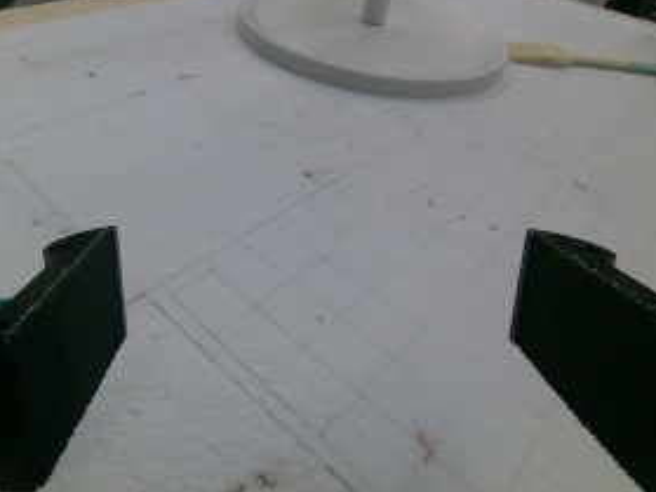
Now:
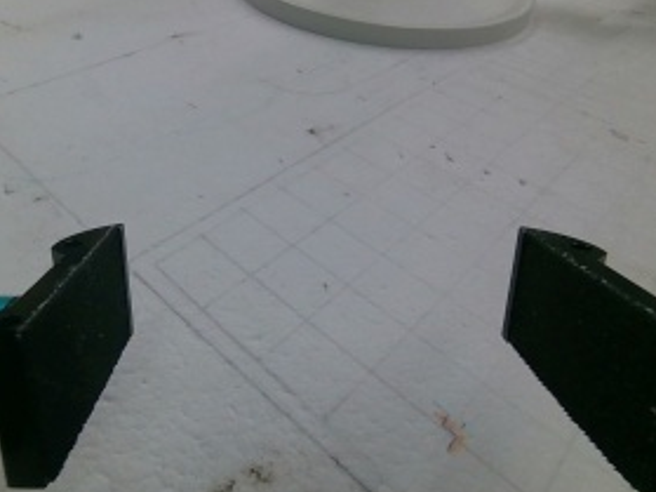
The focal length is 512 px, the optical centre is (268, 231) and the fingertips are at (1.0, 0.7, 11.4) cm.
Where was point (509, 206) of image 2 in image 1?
[481, 249]
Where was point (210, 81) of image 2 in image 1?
[215, 123]
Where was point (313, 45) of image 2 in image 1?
[309, 91]
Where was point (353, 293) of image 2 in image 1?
[345, 324]
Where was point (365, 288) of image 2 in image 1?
[355, 320]
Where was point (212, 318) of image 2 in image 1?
[222, 344]
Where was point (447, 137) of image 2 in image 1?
[429, 183]
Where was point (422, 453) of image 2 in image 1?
[402, 464]
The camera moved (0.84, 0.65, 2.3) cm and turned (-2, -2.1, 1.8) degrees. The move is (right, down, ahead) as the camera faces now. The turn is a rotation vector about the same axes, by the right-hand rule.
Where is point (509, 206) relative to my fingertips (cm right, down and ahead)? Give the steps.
Same point in image 1: (481, 249)
Lens distortion: small
With the camera's turn undone = (481, 249) rotated by (2, 2.1, -1.8) degrees = (503, 224)
Parallax in y = 224 - 206 = 18 px
Pixels from centre = 224 - 231 = -7 px
Depth = (focal length · move down - pixels from centre · move ahead) / parallax = (512 · 0.65 - (-7) · 2.3) / 18 = (332.8 - (-16.1)) / 18 = 348.9 / 18 = 19.4 cm
Right of the camera = (x - centre x) · depth / focal length = (509 - 268) · 19.4 / 512 = 9.1 cm
Down from the camera = (y - centre y) · depth / focal length = (206 - 231) · 19.4 / 512 = -0.9 cm
Offset = (right, down, depth) - fingertips = (9.1, -0.9, 19.4) - (1.0, 0.7, 11.4) = (8.1, -1.6, 8.0) cm
Between the fingers? no
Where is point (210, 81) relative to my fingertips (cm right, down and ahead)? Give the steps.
Same point in image 1: (215, 123)
Lens distortion: small
With the camera's turn undone = (215, 123) rotated by (2, 2.1, -1.8) degrees = (230, 106)
Parallax in y = 106 - 81 = 25 px
Pixels from centre = 106 - 231 = -125 px
Depth = (focal length · move down - pixels from centre · move ahead) / parallax = (512 · 0.65 - (-125) · 2.3) / 25 = (332.8 - (-287.5)) / 25 = 620.3 / 25 = 24.8 cm
Right of the camera = (x - centre x) · depth / focal length = (210 - 268) · 24.8 / 512 = -2.8 cm
Down from the camera = (y - centre y) · depth / focal length = (81 - 231) · 24.8 / 512 = -7.3 cm
Offset = (right, down, depth) - fingertips = (-2.8, -7.3, 24.8) - (1.0, 0.7, 11.4) = (-3.8, -8.0, 13.4) cm
Between the fingers? no
